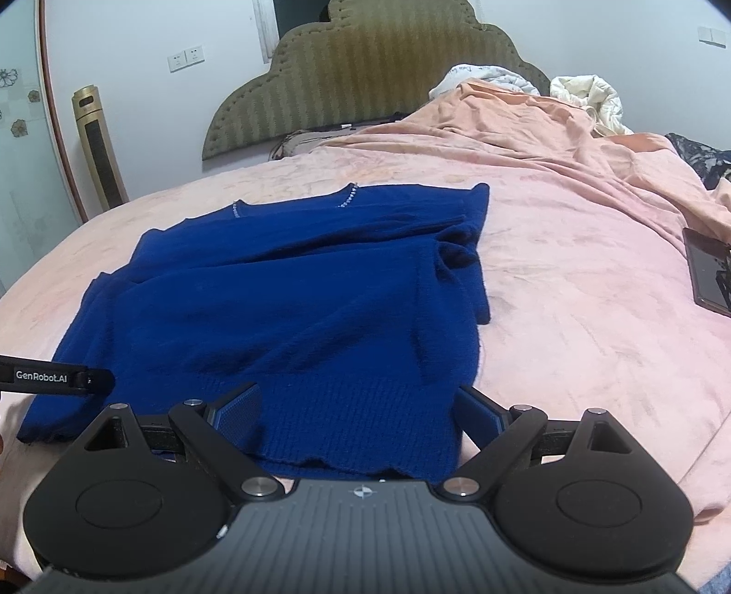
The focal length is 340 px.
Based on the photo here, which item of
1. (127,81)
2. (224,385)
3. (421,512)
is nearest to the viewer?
(421,512)

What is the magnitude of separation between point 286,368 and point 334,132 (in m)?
1.33

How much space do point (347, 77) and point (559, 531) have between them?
1718 mm

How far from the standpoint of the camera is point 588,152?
44.4 centimetres

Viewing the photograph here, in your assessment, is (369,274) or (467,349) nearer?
(467,349)

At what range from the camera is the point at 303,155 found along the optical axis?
2.544 feet

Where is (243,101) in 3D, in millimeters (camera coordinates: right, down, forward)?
(-547, -889, 1300)

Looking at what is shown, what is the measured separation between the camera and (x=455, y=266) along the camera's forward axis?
0.783ft

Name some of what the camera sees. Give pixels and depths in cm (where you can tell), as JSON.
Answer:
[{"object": "gold tower fan", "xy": [99, 149], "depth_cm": 100.0}, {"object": "orange blanket", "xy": [527, 131], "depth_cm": 60.3}, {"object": "green headboard", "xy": [366, 76], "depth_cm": 139.6}, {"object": "dark tablet", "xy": [711, 274]}]

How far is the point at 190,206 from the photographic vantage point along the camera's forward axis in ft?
1.89

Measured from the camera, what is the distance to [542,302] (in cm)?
21.9

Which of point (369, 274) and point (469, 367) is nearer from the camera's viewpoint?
point (469, 367)

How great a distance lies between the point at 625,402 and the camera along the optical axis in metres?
0.14

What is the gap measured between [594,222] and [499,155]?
228mm

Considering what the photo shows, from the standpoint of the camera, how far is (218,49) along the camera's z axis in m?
1.16

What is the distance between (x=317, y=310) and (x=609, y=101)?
0.89 metres

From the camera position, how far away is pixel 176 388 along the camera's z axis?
0.19m

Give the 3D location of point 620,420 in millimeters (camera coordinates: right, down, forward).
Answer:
(134, 64, 134)
